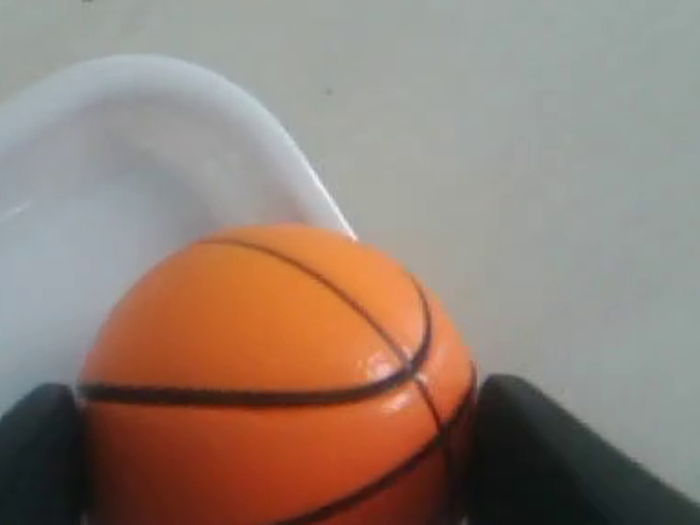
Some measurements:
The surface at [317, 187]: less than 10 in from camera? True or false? true
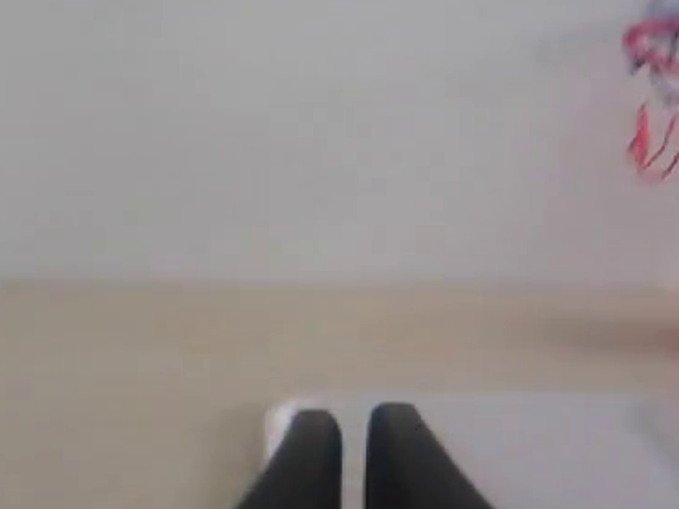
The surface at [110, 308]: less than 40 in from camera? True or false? true
